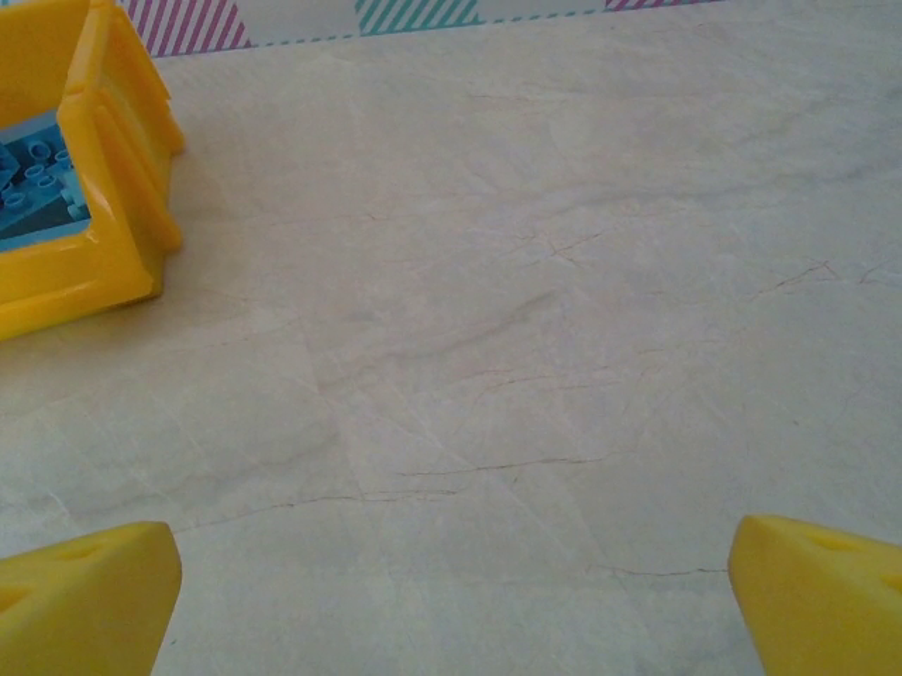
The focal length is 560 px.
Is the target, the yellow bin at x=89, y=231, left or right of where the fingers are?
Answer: left
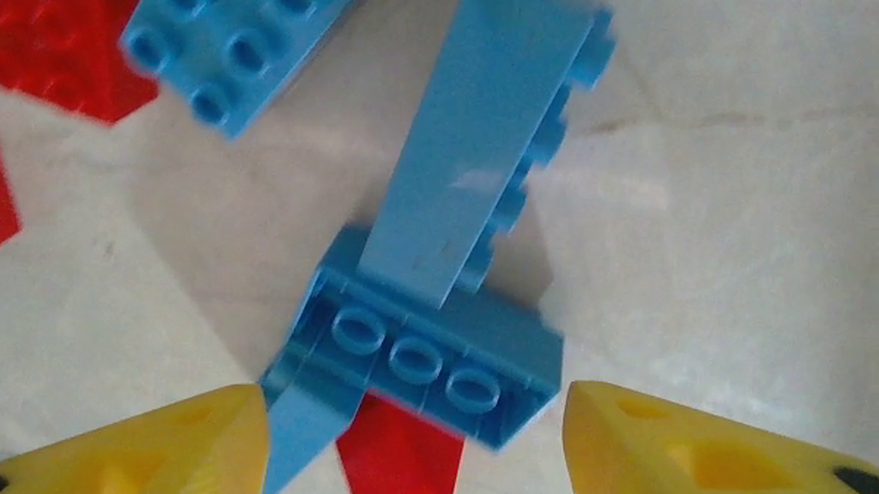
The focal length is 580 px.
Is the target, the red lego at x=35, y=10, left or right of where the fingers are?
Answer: left
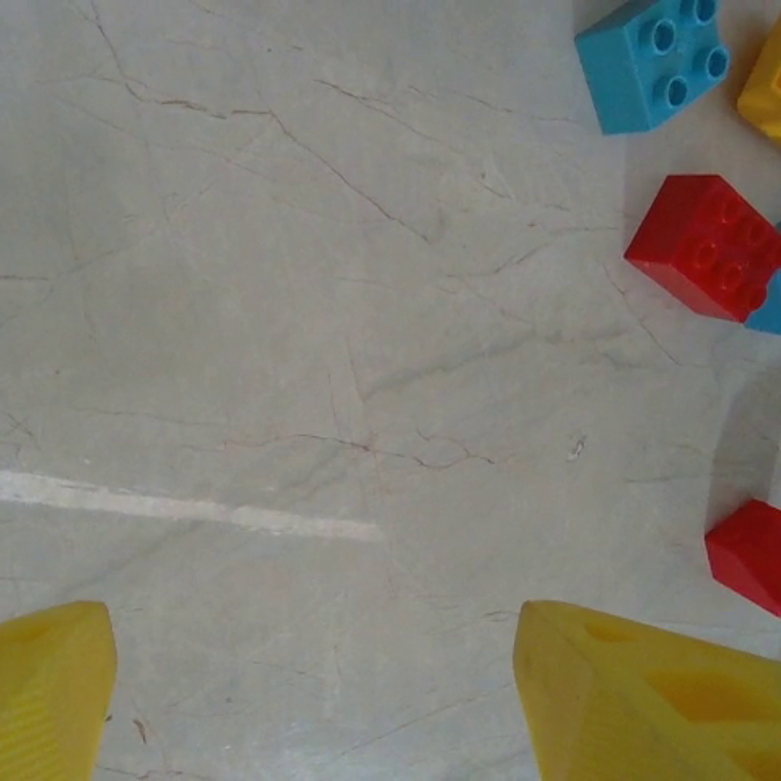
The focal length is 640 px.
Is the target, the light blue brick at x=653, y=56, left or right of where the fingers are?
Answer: right
